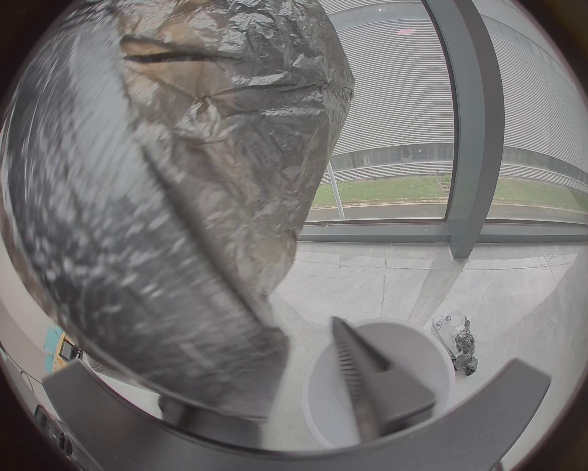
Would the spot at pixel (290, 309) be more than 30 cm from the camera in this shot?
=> yes
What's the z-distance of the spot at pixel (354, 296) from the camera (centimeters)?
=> 51.6 cm
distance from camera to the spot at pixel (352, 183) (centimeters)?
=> 57.9 cm
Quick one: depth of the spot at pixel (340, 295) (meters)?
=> 0.539 m
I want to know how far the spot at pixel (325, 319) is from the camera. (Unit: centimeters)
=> 49.3 cm
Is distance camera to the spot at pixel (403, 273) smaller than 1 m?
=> yes
